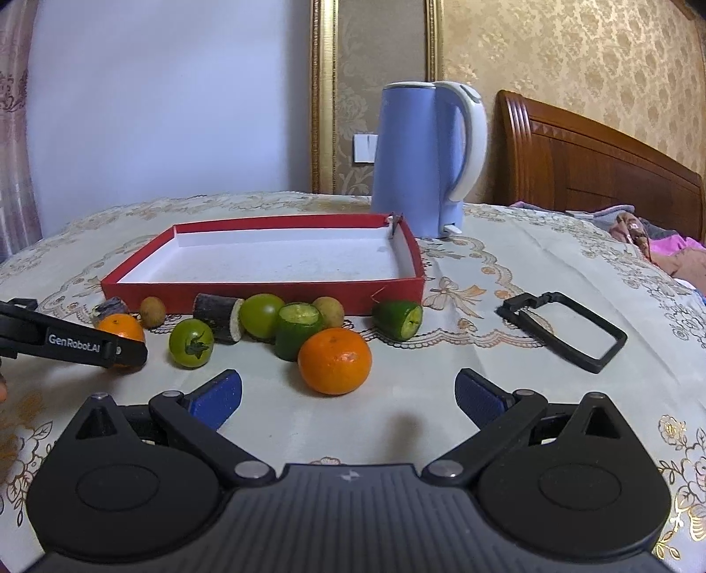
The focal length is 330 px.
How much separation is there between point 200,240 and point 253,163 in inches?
26.86

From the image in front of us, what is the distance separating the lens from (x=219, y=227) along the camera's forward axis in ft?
1.411

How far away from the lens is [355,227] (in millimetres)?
434

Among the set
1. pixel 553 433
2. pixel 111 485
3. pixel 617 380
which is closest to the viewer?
pixel 111 485

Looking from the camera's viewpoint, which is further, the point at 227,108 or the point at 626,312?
the point at 227,108

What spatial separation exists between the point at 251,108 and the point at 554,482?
3.752 ft

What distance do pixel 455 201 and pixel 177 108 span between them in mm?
989

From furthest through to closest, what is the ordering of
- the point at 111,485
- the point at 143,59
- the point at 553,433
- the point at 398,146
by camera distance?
the point at 143,59
the point at 398,146
the point at 553,433
the point at 111,485

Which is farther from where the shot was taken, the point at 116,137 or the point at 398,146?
the point at 116,137

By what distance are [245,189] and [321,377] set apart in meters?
0.999

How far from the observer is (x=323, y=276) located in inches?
13.60

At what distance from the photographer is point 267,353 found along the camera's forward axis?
23.6 cm

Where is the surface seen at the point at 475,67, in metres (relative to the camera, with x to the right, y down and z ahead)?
(0.437, -0.784, 0.881)

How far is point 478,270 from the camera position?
36.1 centimetres

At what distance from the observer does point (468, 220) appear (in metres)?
0.568

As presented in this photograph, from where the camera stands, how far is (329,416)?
7.20 inches

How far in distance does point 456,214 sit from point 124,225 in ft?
2.130

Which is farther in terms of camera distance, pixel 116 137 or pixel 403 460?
pixel 116 137

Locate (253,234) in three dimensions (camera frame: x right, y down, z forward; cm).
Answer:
(-13.1, -8.1, 43.3)

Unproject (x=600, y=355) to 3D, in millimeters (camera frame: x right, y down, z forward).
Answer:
(215, 53, 219)

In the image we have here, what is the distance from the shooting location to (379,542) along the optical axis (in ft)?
0.128

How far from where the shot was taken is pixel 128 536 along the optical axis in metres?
0.032

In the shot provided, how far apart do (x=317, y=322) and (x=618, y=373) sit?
246 millimetres
